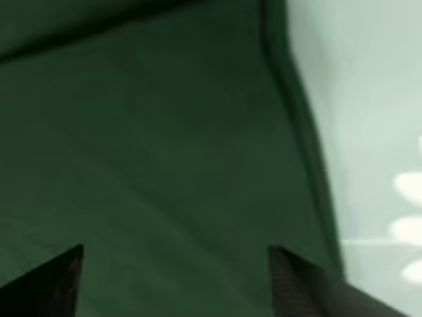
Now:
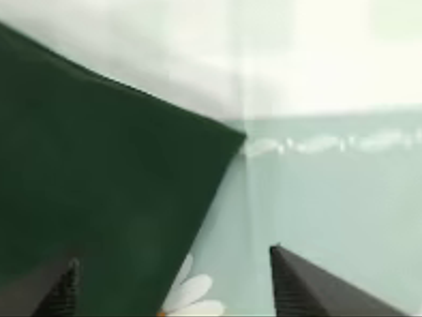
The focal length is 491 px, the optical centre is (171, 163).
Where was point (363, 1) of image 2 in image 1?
out of view
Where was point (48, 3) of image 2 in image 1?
out of view
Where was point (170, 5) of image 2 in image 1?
out of view
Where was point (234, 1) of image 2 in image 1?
out of view
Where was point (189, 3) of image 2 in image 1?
out of view
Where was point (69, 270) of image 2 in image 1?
on the gripper
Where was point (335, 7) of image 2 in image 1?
out of view
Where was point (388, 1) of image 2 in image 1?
out of view
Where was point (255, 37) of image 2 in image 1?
out of view
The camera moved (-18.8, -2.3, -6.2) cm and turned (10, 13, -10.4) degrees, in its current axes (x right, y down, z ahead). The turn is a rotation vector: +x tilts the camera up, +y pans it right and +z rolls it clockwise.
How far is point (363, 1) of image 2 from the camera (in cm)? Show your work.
In image 1: out of view, so can't triangulate
Depth ≈ 28.4 cm
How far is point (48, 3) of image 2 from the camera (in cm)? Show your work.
In image 1: out of view, so can't triangulate
Depth ≈ 34.3 cm
